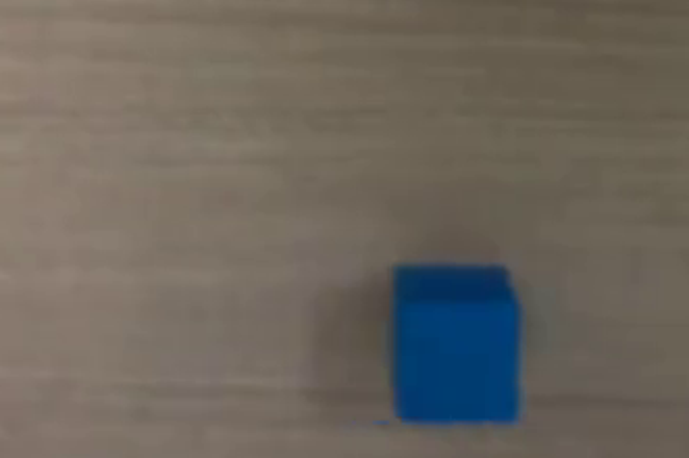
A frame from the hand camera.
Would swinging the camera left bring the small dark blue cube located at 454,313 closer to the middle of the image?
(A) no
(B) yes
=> A
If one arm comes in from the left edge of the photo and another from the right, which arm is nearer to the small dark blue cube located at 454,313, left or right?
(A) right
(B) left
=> A
